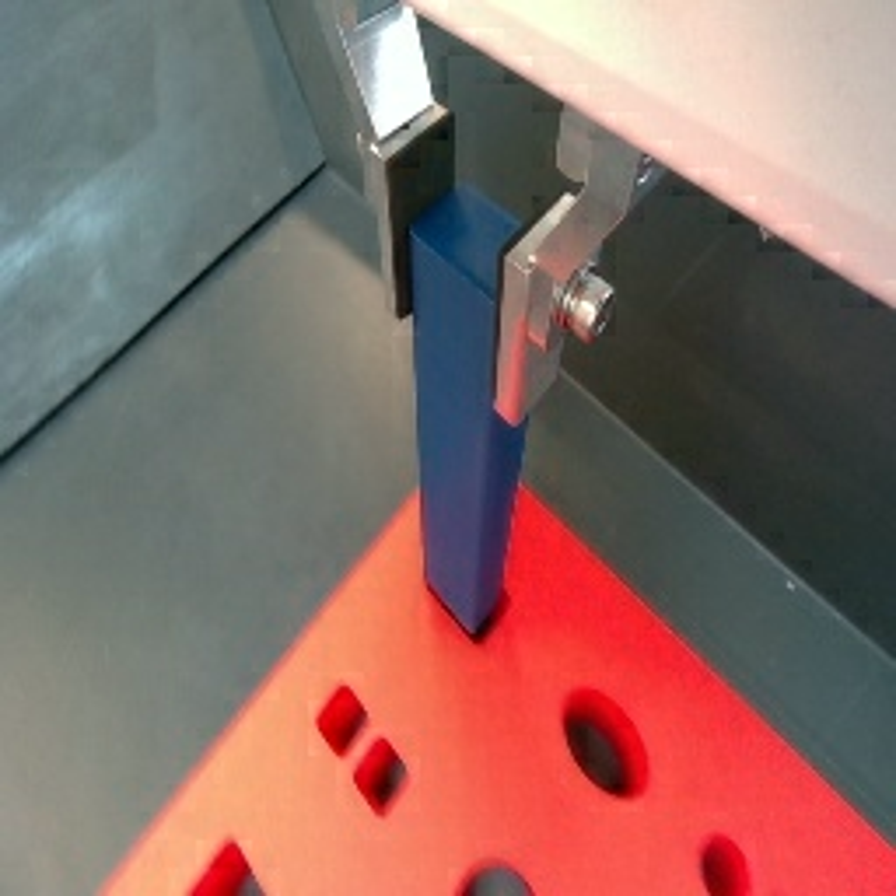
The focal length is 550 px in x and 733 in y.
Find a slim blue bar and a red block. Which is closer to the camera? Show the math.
Slim blue bar: pixel (470, 460), depth ≈ 16.8 cm
Red block: pixel (645, 757), depth ≈ 22.1 cm
Comparison: 16.8 < 22.1
Closer to the camera: slim blue bar
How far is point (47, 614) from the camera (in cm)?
32.1
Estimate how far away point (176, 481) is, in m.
0.35
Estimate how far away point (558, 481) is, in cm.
32.6
